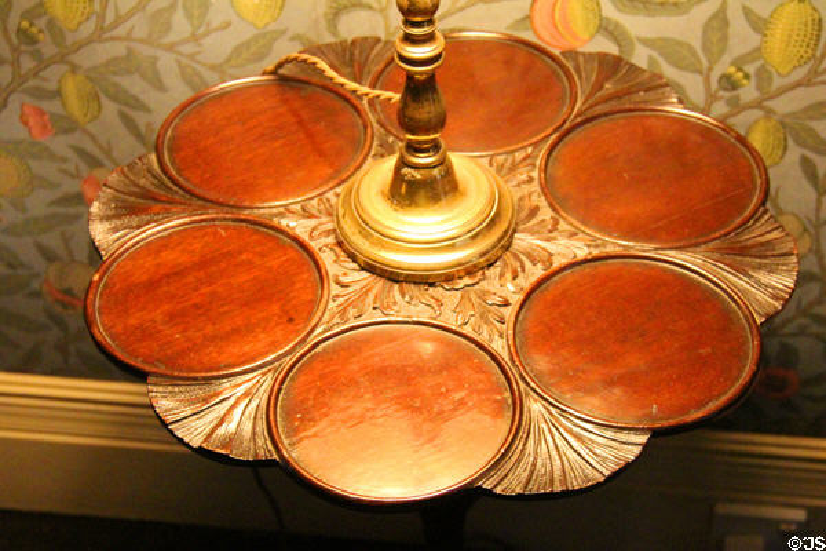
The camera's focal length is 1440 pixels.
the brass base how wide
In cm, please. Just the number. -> 15.0
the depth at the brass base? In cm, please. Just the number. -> 119.8
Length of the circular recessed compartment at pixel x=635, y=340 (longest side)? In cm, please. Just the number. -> 19.9
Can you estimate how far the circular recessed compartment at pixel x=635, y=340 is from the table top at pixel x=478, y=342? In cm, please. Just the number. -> 12.6
